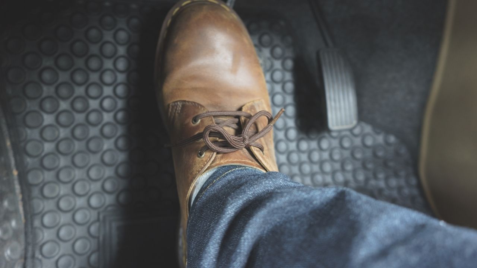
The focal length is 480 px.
larger camera distance the car pedal located at x=338, y=90 or the brown shoelace - The car pedal
